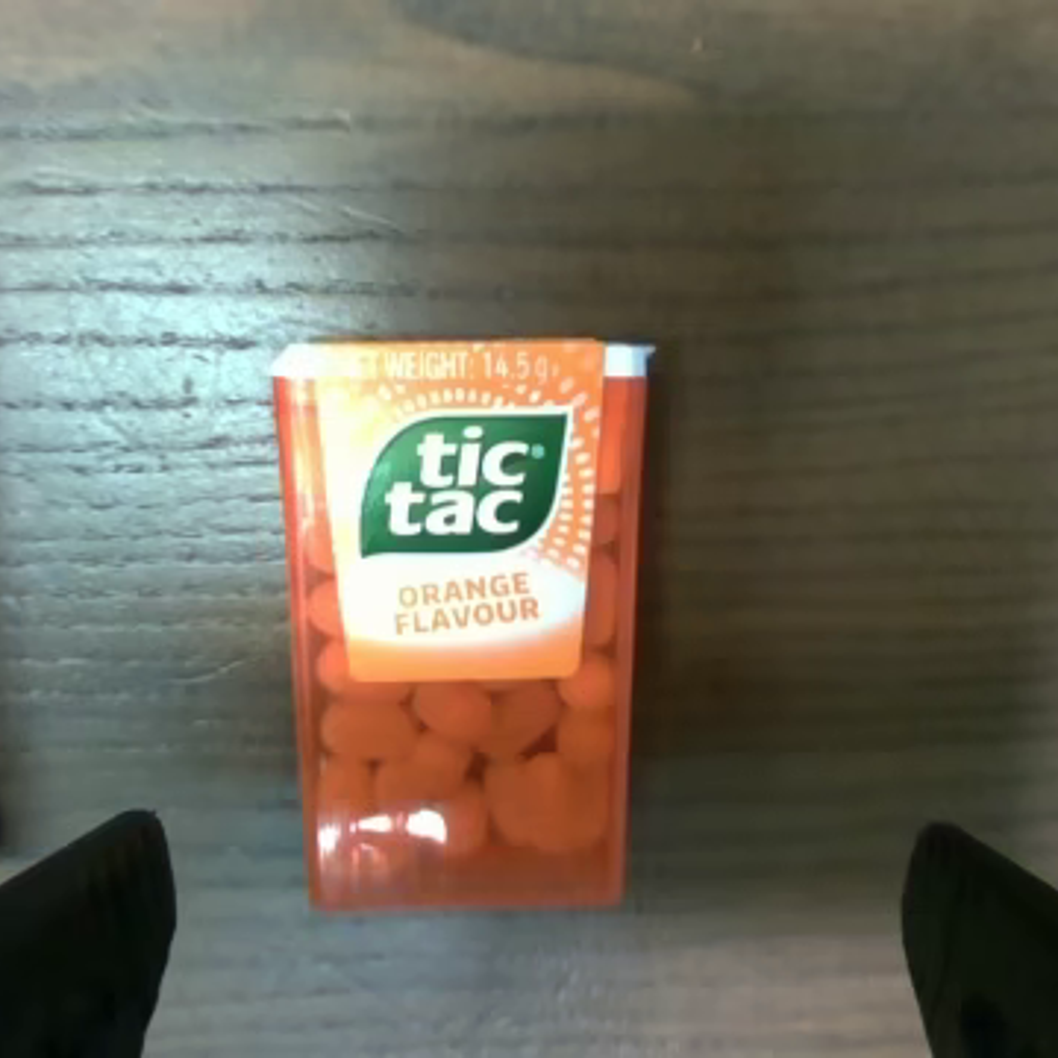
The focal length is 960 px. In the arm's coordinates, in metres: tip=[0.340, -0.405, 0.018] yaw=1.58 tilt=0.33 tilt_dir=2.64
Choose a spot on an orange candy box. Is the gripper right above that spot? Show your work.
Orange candy box: pixel (465, 615)
Going straight down, the gripper lands at: (511, 845)
Offset right in the picture ~ -0.005 m
Offset up in the picture ~ 0.026 m
Picture right, in the arm's axes = (cos(yaw), sin(yaw)) = (cos(1.58), sin(1.58)) = (-0.009, 1.000)
Picture up, in the arm's axes = (-sin(yaw), cos(yaw)) = (-1.000, -0.009)
Move = offset right * picture right + offset up * picture up = -0.005 * (-0.009, 1.000) + 0.026 * (-1.000, -0.009) = (-0.026, -0.005) m
New position = tip + move = (0.340, -0.405) + (-0.026, -0.005) = (0.314, -0.410) m
Length of the move = sqrt((-0.026)**2 + (-0.005)**2) = 0.026 m
Lined up (within 0.02 m)? 0.026 >= 0.02, so no
